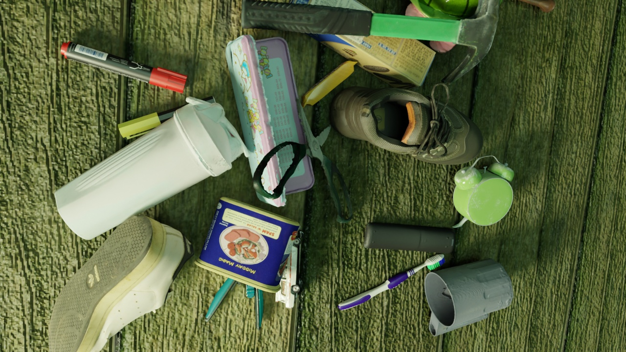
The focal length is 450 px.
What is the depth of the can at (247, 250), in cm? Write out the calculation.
Opposite edges: (210, 226), (289, 255)
Actual size across the line of sight ~ 11.1 cm
Size in pixels = sqrt((289 - 210)**2 + (255 - 226)**2) = 84 px
Distance from the camera = focal length * actual size / size in pixels = 450 * 11.1 / 84 = 59.5 cm
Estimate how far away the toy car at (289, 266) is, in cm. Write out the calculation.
Opposite edges: (301, 231), (279, 302)
Actual size across the line of sight ~ 10.5 cm
Size in pixels = sqrt((301 - 279)**2 + (302 - 231)**2) = 74 px
Distance from the camera = focal length * actual size / size in pixels = 450 * 10.5 / 74 = 63.9 cm
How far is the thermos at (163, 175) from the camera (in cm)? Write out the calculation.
Opposite edges: (70, 228), (227, 118)
Actual size across the line of sight ~ 23.4 cm
Size in pixels = sqrt((227 - 70)**2 + (228 - 118)**2) = 192 px
Distance from the camera = focal length * actual size / size in pixels = 450 * 23.4 / 192 = 54.8 cm
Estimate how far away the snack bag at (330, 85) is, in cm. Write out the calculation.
Opposite edges: (301, 105), (355, 61)
Actual size across the line of sight ~ 9.7 cm
Size in pixels = sqrt((355 - 301)**2 + (105 - 61)**2) = 70 px
Distance from the camera = focal length * actual size / size in pixels = 450 * 9.7 / 70 = 62.4 cm
